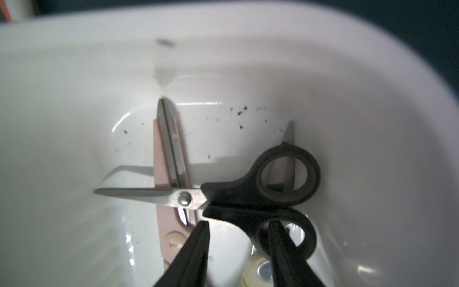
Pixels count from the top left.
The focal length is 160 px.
Question: In Hebrew reading order, which of the pink shears at (159, 159) or the small black scissors at (248, 196) would be read last?
Answer: the pink shears

Question: If a tracker's offset is estimated x minus true x (rightward positive), and it put the estimate on the small black scissors at (248, 196) when the truth was the pink shears at (159, 159), is the offset negative or positive?
Answer: positive

